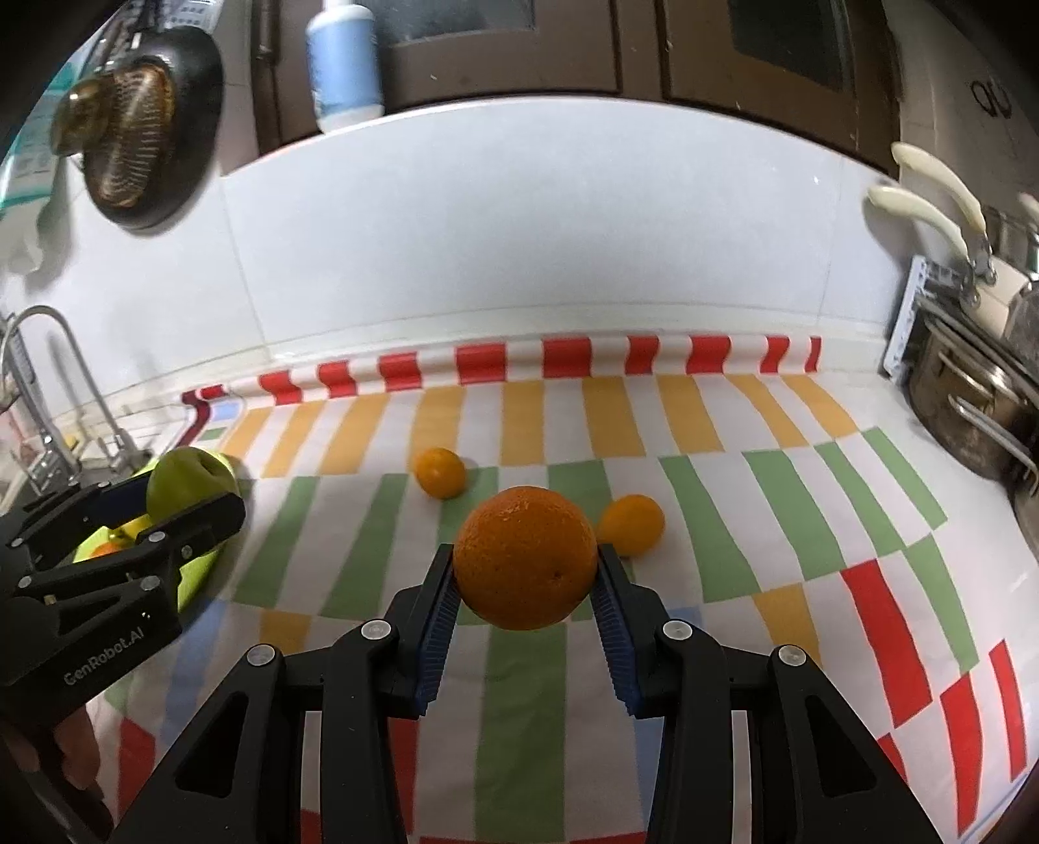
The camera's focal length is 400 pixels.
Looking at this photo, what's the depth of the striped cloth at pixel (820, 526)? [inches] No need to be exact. 8
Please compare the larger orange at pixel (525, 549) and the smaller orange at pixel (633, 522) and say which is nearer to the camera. larger orange
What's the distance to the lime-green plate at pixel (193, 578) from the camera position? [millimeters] 182
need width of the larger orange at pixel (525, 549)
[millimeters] 39
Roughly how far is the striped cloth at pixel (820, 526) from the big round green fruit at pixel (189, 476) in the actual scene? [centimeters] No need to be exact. 35
